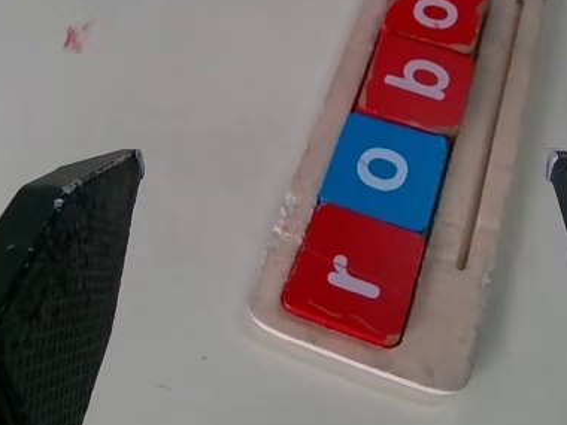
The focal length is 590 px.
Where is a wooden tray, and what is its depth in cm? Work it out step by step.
Location: (491, 154)
Edge pixels: (314, 122), (513, 172)
Size in the image = sqrt((513 - 314)**2 + (172 - 122)**2) = 205 px
Real size ~ 6.1 cm
Depth = focal length * real size / size in the image = 590 * 6.1 / 205 = 17.6 cm
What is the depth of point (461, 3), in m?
0.199
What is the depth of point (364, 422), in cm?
14.6
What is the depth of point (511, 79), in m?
0.191
